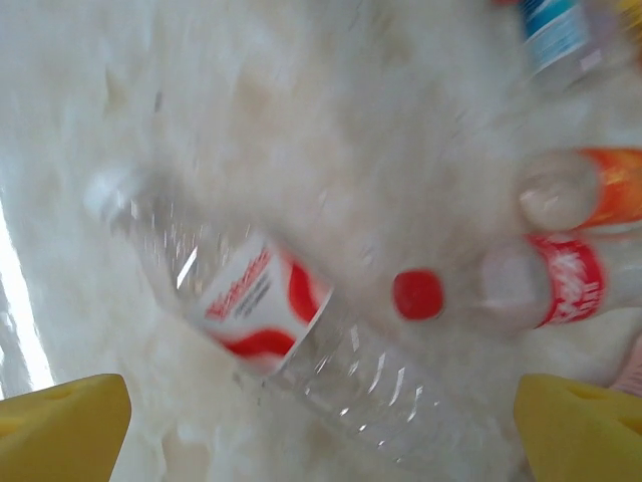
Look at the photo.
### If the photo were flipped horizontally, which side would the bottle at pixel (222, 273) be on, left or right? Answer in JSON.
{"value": "right"}

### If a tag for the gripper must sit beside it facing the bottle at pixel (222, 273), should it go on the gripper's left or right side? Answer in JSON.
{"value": "left"}

